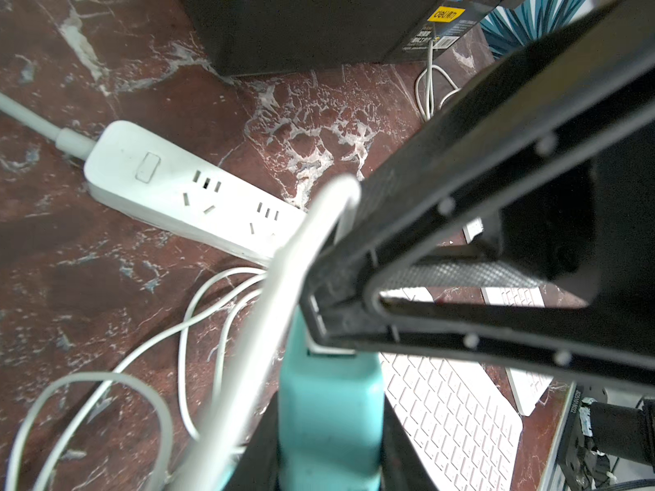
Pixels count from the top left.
lens-to-pixel (177,188) distance: 16 cm
lens-to-pixel (327,140) distance: 26 cm
lens-to-pixel (106,267) distance: 16 cm
lens-to-pixel (274,132) distance: 23 cm
lens-to-pixel (59,131) distance: 14 cm
lens-to-pixel (251,442) distance: 7 cm
pixel (564,286) depth estimate: 9 cm
range pixel (564,286) to pixel (251,442): 10 cm
